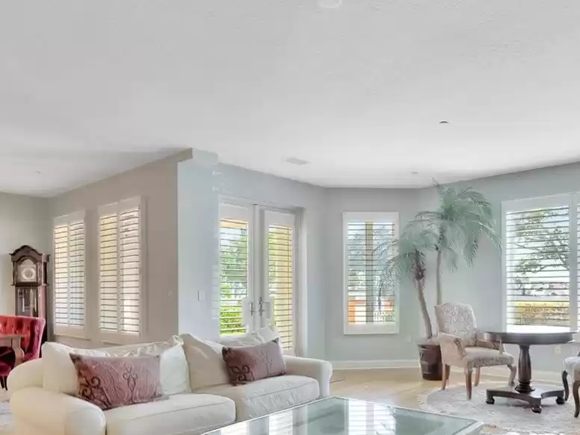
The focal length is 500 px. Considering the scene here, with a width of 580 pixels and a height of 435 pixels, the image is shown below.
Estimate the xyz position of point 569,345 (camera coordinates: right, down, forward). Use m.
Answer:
(3.26, 1.49, 5.32)

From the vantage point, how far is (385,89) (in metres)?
3.62

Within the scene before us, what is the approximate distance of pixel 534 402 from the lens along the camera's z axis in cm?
412

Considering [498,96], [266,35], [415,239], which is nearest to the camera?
[266,35]

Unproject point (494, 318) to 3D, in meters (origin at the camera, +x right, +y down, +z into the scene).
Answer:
(2.63, 1.28, 6.00)

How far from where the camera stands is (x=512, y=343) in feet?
14.2

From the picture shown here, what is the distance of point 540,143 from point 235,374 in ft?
11.8

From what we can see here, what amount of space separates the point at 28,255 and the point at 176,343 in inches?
195

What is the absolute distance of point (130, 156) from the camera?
5759 mm

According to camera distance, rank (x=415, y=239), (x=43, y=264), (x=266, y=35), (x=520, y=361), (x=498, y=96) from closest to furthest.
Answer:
(x=266, y=35) → (x=498, y=96) → (x=520, y=361) → (x=415, y=239) → (x=43, y=264)

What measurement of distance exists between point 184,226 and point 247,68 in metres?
2.42

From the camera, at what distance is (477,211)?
6.00m

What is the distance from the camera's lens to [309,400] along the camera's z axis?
11.9 feet

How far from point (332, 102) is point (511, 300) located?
11.9 feet

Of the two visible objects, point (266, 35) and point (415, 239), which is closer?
point (266, 35)

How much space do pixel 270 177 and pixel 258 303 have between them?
61.6 inches

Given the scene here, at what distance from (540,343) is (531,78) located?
7.51ft

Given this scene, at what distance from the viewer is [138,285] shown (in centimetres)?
596

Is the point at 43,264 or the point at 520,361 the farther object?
the point at 43,264

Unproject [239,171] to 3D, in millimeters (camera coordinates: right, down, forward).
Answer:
(-528, -497, 6059)

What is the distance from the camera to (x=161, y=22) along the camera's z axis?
288 cm

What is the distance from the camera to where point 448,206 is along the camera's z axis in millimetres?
6054

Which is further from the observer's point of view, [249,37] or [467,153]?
[467,153]
